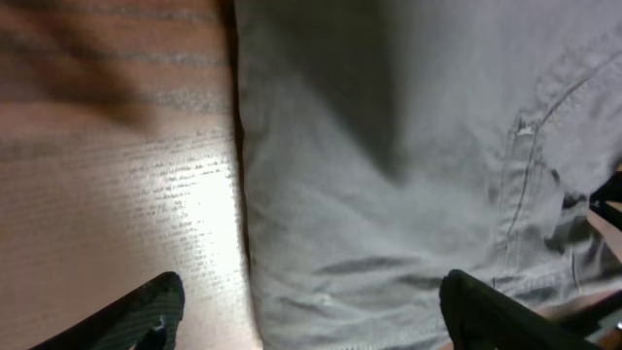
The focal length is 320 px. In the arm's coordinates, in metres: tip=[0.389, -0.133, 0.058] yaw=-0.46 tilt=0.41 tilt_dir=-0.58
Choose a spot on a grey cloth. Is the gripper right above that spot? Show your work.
Grey cloth: at (431, 108)
Going straight down, the gripper lands at: (256, 186)
Offset right in the picture ≈ 0.094 m
Offset up in the picture ≈ 0.028 m
Picture right, in the arm's axes = (cos(yaw), sin(yaw)) = (cos(-0.46), sin(-0.46)) = (0.896, -0.444)
Picture up, in the arm's axes = (-sin(yaw), cos(yaw)) = (0.444, 0.896)
Move = offset right * picture right + offset up * picture up = 0.094 * (0.896, -0.444) + 0.028 * (0.444, 0.896) = (0.097, -0.017) m
Goal = tip + move = (0.389, -0.133) + (0.097, -0.017) = (0.486, -0.150) m
Distance to move = sqrt(0.097^2 + (-0.017)^2) = 0.098 m
Lined up (within 0.02 m)? 0.098 >= 0.02, so no
